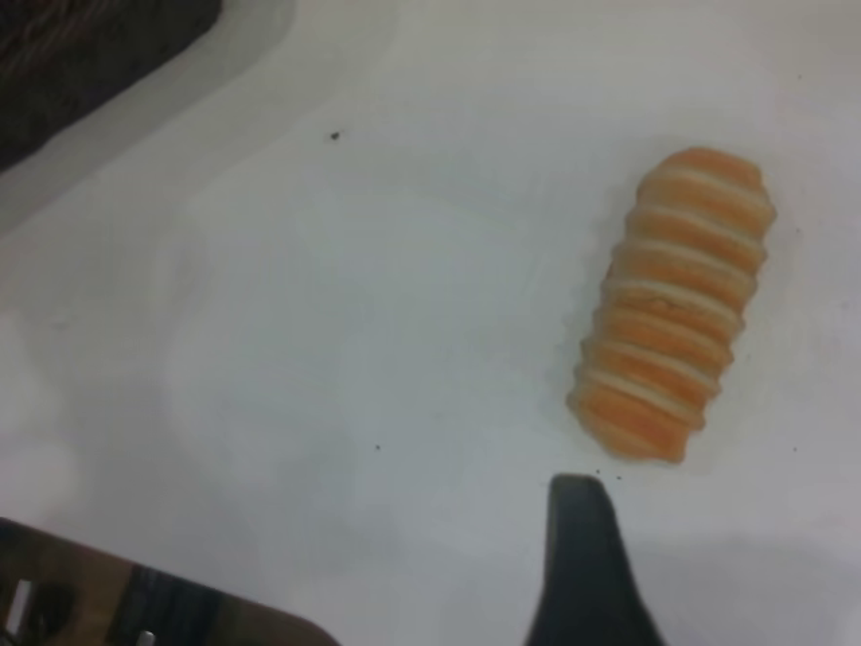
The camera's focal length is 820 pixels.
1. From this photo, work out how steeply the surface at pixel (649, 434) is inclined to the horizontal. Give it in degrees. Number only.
27
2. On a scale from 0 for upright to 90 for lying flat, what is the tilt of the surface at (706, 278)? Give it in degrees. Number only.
75
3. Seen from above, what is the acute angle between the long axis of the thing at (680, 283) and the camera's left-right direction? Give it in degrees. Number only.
69
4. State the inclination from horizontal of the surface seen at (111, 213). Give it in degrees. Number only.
0
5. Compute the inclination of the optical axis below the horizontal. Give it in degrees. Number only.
71
